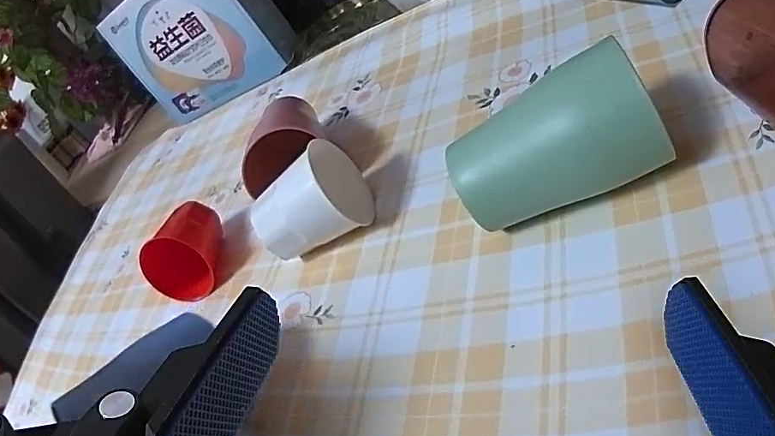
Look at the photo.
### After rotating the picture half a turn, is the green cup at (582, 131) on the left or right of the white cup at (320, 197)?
left

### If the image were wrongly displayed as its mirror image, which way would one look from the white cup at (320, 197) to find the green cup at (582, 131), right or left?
left

